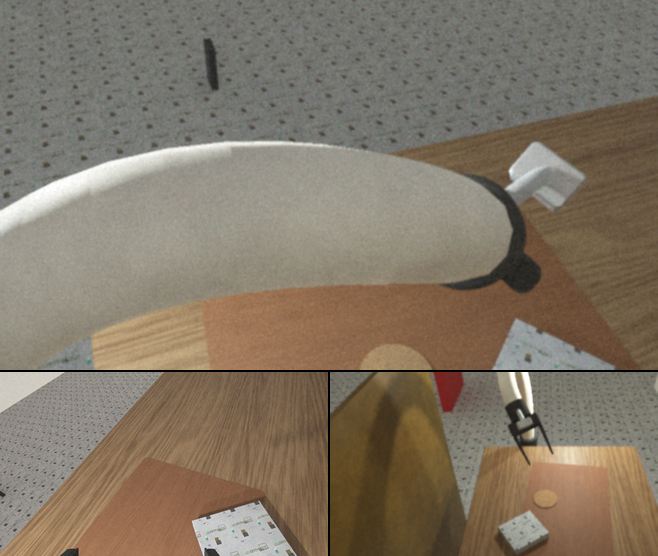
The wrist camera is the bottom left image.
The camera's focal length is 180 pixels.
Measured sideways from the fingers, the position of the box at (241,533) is 16.2 centimeters to the right.
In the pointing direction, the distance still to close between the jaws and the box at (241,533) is 20.7 centimeters.
